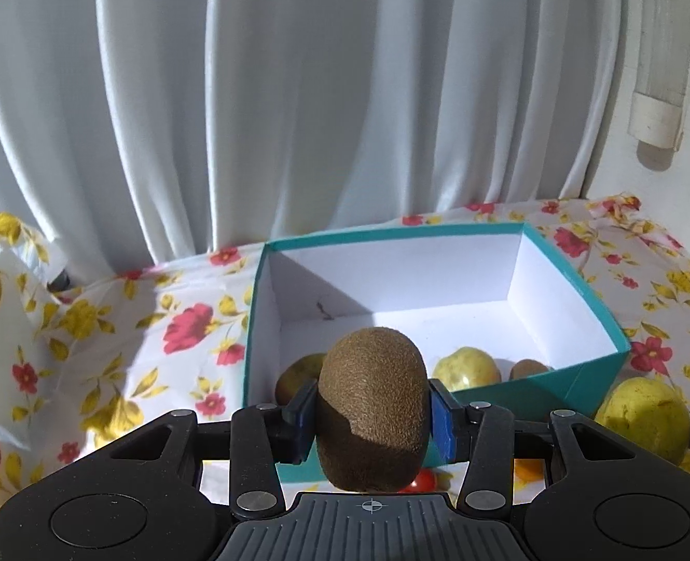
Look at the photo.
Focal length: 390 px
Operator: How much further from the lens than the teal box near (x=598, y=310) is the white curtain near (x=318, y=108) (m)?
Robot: 0.208
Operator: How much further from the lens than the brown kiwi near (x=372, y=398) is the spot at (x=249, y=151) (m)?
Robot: 0.366
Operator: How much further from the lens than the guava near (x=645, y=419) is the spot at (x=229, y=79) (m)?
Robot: 0.273
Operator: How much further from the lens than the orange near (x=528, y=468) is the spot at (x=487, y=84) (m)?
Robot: 0.261
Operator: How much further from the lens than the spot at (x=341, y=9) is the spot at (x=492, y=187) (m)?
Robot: 0.226
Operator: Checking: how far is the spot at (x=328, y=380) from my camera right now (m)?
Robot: 0.123
